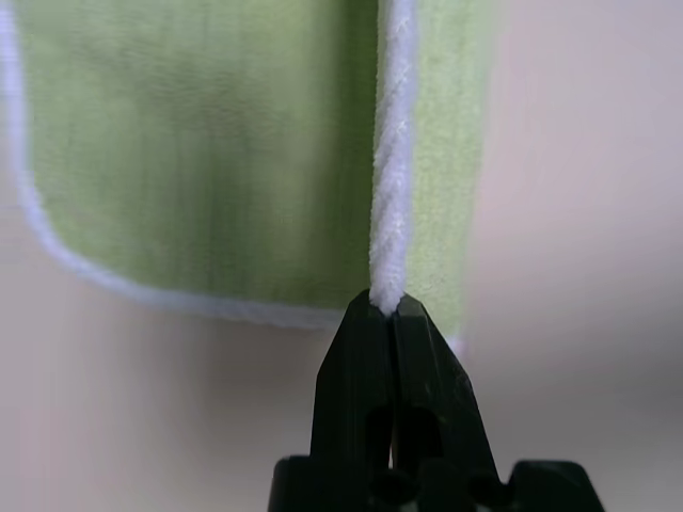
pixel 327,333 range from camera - 186 millimetres
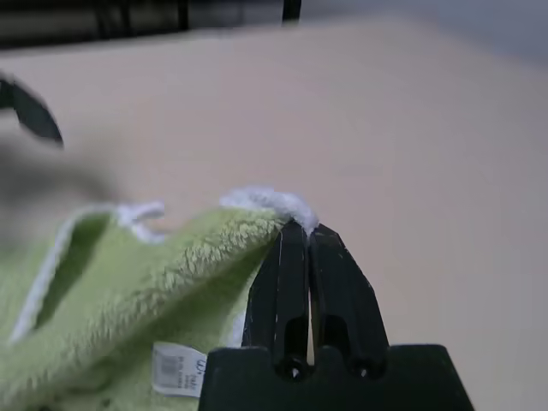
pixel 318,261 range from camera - 99 millimetres
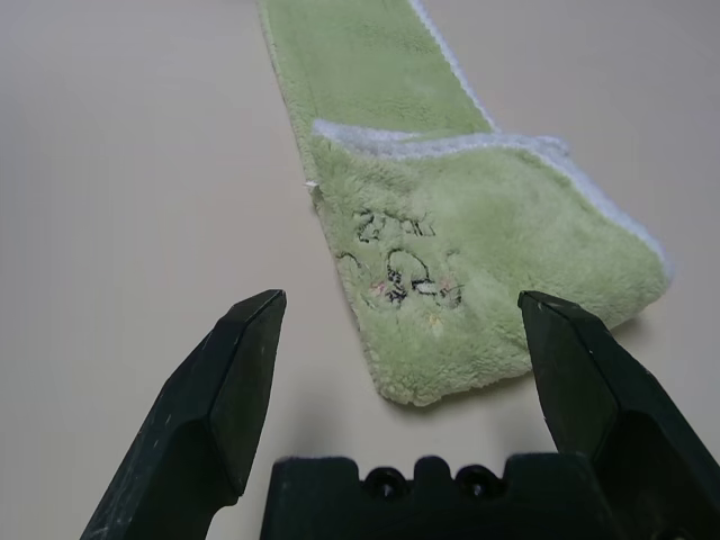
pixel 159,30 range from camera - 289 millimetres
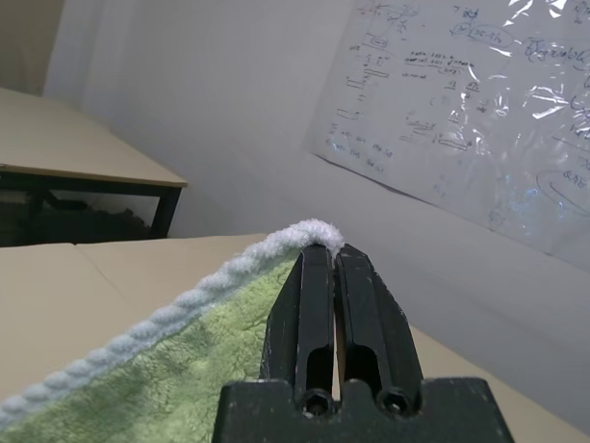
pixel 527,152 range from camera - 1133 millimetres
